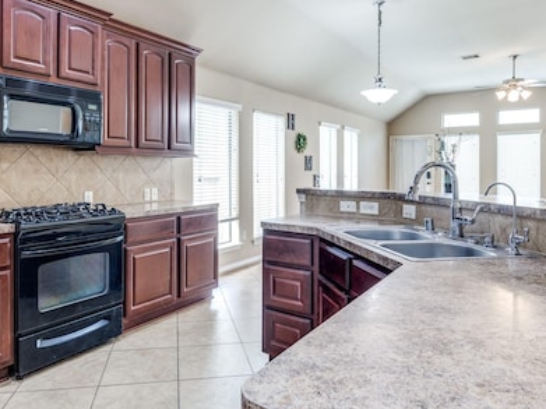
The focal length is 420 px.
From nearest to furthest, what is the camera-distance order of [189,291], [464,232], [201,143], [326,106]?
[464,232], [189,291], [201,143], [326,106]

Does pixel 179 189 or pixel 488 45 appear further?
pixel 488 45

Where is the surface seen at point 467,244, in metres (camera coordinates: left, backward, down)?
(-0.96, -2.22, 0.20)

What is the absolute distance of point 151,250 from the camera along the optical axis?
3.36 meters

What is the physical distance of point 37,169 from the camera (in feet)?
10.1

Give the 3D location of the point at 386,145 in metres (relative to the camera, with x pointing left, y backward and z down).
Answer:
(-2.57, -9.91, -1.37)

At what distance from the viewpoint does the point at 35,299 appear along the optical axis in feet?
8.17

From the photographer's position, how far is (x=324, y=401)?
27.4 inches

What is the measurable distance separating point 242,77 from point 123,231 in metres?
2.86

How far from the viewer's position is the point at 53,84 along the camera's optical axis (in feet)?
9.10

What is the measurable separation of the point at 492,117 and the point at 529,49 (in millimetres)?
2875

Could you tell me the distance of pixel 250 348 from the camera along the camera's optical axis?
305 cm

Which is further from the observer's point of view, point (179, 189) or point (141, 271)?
point (179, 189)

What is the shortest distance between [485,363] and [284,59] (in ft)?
16.0

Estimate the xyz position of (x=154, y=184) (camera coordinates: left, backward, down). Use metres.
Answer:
(1.20, -4.11, -0.20)

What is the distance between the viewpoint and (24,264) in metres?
2.41

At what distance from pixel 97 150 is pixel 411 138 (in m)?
7.99

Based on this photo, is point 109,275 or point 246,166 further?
point 246,166

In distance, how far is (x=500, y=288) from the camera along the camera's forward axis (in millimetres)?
1414

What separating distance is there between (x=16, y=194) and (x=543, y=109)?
9.02 metres

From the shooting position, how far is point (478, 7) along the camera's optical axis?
4.52 m

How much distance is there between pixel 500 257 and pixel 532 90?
791cm

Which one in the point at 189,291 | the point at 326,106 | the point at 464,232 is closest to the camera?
the point at 464,232
